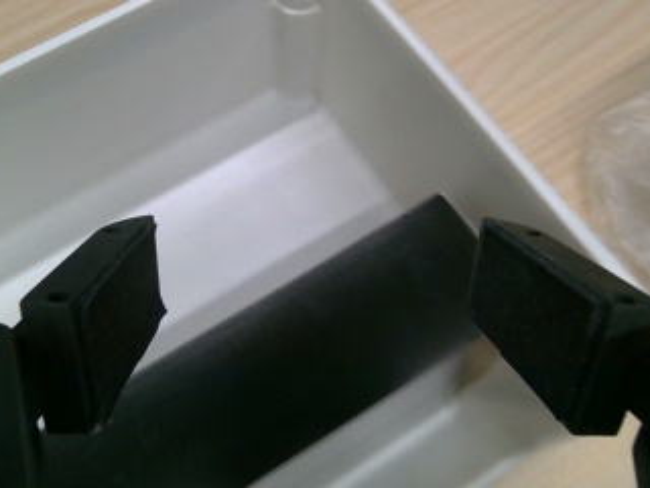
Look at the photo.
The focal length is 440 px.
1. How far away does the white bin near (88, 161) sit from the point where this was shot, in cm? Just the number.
20
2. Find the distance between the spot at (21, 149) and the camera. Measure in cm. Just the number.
17
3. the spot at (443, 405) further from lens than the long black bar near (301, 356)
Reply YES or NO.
YES
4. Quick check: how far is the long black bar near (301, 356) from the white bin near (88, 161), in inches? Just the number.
6
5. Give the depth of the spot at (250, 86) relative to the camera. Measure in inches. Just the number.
9
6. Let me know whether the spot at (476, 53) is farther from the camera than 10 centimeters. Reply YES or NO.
YES
